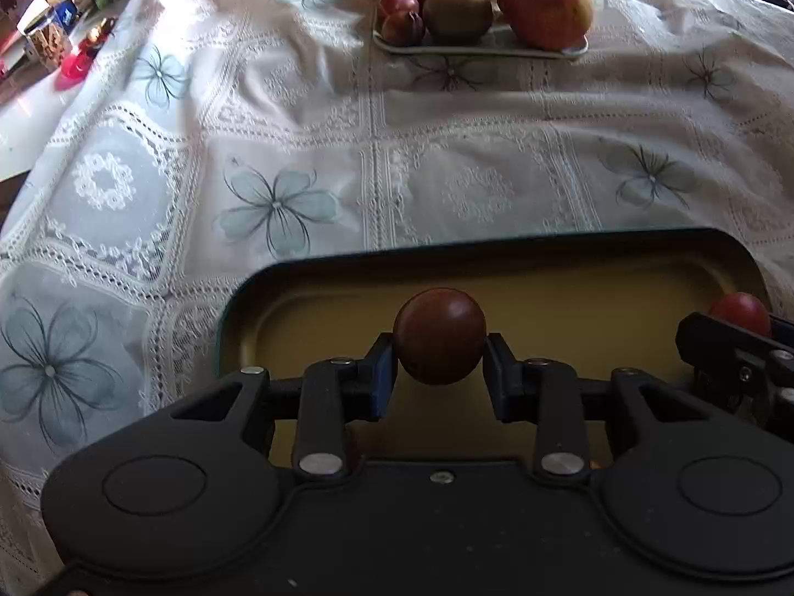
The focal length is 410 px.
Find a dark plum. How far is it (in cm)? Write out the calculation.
Pixel: (439, 341)
Edges: (439, 287), (439, 385)
Size in pixels = 385 − 287 = 98 px
Real size ≈ 3.5 cm
Depth = focal length × real size / size in pixels = 410 × 3.5 / 98 = 14.6 cm
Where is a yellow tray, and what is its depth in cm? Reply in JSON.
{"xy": [549, 285], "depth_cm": 22.4}
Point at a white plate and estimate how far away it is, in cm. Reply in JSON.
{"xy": [477, 49], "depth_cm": 30.2}
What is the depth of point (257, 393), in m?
0.082
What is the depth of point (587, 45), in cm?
31.9
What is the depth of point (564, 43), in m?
0.294
